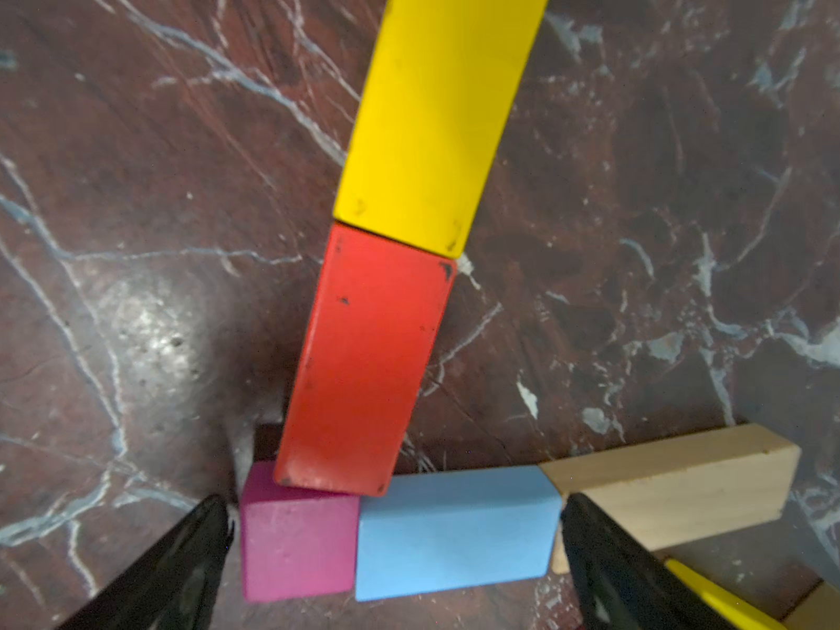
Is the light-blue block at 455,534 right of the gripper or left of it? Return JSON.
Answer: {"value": "right"}
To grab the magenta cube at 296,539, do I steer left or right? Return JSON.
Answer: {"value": "left"}
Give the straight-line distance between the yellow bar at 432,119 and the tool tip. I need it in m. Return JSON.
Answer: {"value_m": 0.090}
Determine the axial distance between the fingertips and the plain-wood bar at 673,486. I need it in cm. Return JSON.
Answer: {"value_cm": 1.6}
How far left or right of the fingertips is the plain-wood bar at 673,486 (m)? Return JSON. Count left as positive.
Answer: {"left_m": -0.088}
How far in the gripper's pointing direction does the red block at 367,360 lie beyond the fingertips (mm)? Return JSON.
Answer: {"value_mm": 6}
